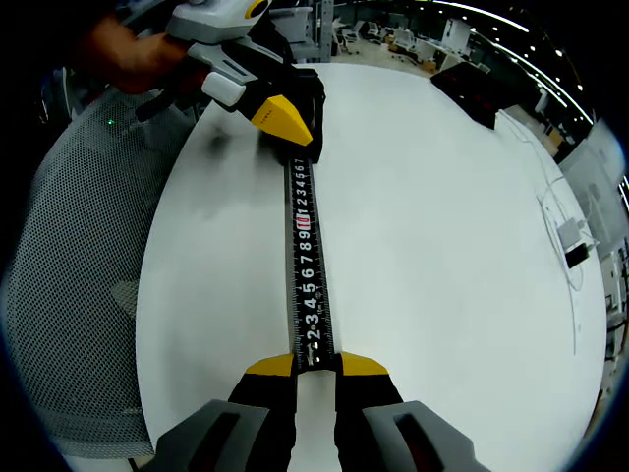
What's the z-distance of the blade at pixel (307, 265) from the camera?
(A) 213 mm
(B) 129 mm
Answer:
(B)
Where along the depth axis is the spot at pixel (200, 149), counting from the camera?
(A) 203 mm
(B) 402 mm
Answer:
(A)
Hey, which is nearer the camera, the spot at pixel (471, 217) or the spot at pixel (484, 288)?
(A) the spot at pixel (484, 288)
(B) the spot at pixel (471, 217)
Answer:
(A)
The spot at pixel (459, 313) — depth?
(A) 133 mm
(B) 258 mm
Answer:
(A)
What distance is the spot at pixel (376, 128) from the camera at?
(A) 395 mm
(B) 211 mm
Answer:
(B)
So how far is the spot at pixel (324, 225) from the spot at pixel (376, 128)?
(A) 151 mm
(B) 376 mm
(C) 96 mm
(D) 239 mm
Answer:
(A)
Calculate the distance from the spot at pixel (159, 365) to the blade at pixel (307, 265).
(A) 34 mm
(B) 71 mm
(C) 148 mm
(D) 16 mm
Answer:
(C)
